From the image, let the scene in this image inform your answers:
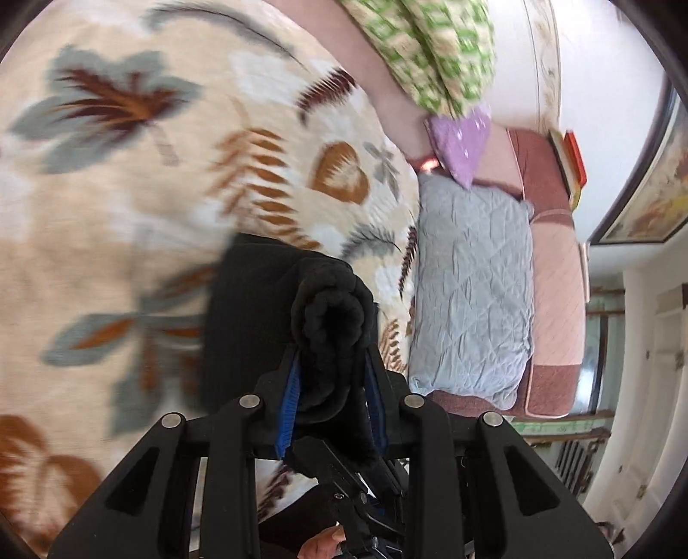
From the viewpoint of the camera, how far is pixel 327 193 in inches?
13.26

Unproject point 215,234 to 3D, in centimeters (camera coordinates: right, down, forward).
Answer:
(-9.6, -3.9, 20.2)

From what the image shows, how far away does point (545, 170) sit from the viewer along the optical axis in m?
0.62

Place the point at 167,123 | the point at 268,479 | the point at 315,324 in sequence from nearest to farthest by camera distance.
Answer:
the point at 315,324, the point at 167,123, the point at 268,479

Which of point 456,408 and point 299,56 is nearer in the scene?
point 299,56

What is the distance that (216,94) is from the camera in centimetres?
18.7

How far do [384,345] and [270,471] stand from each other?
30.5cm

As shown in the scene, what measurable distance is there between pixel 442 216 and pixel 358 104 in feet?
1.14

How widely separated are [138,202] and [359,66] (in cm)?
44.5

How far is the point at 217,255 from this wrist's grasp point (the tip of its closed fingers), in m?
0.13

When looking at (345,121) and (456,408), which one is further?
(456,408)

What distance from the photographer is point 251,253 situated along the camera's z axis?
0.681ft

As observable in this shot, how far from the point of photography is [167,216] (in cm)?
16.4

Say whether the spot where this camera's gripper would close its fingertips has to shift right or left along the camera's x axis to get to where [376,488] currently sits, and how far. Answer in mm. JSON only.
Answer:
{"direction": "right", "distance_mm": 31}

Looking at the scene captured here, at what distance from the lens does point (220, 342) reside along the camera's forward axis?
0.18 metres

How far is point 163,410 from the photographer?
5.82 inches

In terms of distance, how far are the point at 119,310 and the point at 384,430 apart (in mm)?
168

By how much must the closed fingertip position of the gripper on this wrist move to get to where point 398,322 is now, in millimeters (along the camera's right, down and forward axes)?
(139, 49, 398)

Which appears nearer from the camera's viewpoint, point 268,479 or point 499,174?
point 268,479

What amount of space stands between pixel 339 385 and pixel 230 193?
0.18 m

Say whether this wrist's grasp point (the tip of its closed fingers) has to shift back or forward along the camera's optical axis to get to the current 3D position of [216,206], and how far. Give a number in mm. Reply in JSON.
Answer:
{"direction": "forward", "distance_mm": 73}

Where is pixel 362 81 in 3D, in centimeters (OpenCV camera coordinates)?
(6.1, -38.4, 40.0)

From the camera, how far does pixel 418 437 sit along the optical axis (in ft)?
0.21

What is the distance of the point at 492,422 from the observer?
6.2 centimetres

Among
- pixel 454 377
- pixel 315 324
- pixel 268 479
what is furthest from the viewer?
pixel 454 377

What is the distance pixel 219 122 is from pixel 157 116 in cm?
6.4

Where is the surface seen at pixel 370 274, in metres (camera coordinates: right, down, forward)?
(0.063, -0.012, 0.429)
